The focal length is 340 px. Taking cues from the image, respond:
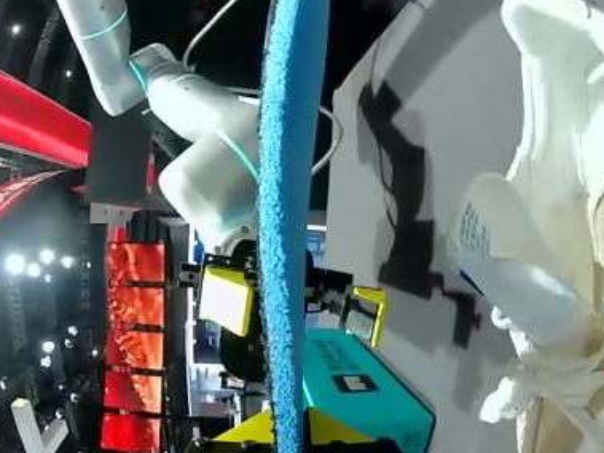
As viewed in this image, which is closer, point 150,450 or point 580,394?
point 580,394

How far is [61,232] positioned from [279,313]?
649.2cm

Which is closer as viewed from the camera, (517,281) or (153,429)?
(517,281)

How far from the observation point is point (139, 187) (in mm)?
2121

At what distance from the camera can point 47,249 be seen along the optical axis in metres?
4.572

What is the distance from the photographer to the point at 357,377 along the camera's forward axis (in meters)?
0.435

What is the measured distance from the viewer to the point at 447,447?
0.291 metres

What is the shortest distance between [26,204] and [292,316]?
19.066 feet

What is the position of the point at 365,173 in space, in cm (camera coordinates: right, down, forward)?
(12.4, -10.8, 65.5)

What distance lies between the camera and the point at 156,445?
526.4 cm

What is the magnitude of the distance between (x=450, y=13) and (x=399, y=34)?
169 mm

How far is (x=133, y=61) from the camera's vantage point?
48.4 centimetres

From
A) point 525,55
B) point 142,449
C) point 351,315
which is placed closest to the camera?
point 525,55

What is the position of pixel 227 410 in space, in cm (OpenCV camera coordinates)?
(-144.8, 340.5, 555.7)

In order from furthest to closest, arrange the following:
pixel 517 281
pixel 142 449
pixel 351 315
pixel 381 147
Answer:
pixel 142 449 > pixel 381 147 > pixel 351 315 > pixel 517 281

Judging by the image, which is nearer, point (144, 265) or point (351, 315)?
point (351, 315)

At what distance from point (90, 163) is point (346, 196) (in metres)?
2.050

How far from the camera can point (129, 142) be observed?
2.079 metres

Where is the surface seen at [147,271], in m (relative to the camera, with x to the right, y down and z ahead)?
(-2.993, 0.786, 6.018)

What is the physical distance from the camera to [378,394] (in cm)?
38.3

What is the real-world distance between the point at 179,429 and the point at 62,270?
12.577 ft

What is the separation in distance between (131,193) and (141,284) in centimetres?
450.7

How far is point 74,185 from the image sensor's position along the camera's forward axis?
5155 mm
